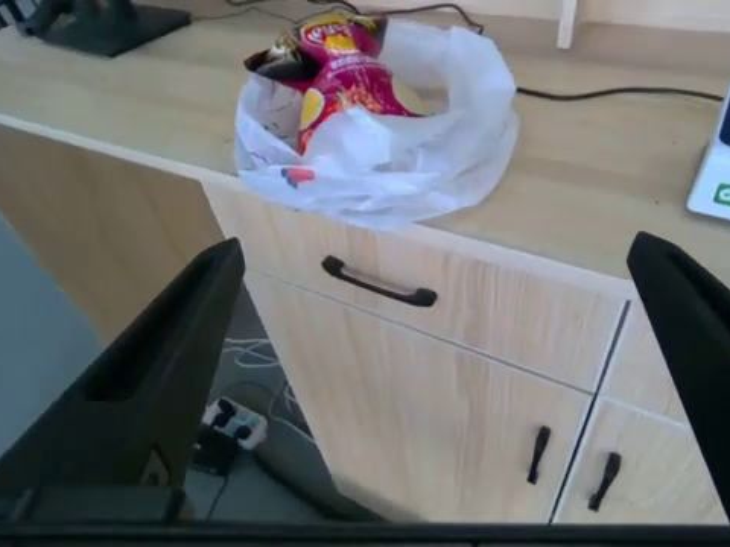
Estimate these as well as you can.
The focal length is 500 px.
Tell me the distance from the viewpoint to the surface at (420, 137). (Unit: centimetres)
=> 39.6 centimetres
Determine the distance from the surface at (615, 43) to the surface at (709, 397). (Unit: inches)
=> 28.5 inches
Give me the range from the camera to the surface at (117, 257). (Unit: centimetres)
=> 141.5 centimetres
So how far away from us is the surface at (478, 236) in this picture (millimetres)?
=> 419 millimetres
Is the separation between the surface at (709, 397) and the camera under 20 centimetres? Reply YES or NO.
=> YES
